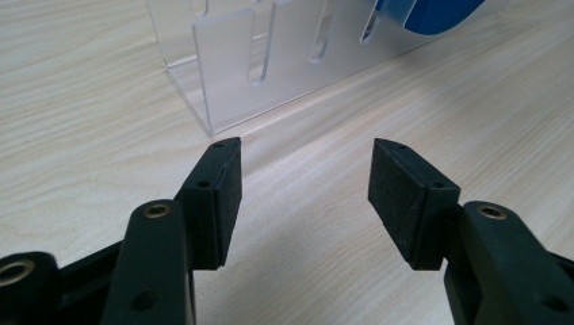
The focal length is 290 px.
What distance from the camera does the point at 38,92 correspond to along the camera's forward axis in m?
0.17

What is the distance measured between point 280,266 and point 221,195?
2.64 inches

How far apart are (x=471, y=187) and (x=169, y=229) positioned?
0.554 ft

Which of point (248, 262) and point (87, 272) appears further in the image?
point (248, 262)

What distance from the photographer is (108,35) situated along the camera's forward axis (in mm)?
205

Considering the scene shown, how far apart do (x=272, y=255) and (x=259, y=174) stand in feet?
0.14

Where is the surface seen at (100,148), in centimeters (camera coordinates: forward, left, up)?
(15.4, 9.8, 0.7)

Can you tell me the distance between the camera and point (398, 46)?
0.21 metres

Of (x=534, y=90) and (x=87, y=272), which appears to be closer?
(x=87, y=272)

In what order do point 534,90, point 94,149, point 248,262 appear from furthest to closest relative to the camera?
point 534,90
point 94,149
point 248,262

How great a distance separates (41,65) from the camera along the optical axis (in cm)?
18.2

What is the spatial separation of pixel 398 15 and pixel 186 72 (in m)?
0.14

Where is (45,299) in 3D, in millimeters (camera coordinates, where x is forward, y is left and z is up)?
(54, 45, -26)

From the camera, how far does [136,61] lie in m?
0.19

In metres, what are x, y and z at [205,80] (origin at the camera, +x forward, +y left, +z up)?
(0.130, 0.036, 0.036)

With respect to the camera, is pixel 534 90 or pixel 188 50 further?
pixel 534 90

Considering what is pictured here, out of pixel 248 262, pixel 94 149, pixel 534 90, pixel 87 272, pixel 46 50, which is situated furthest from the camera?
pixel 534 90

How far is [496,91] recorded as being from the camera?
0.22 m

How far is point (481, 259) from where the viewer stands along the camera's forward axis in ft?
0.20

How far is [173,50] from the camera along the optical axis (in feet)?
0.63

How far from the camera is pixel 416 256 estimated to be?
8.2cm

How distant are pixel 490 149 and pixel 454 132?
0.080 ft

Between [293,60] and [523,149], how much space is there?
0.16m
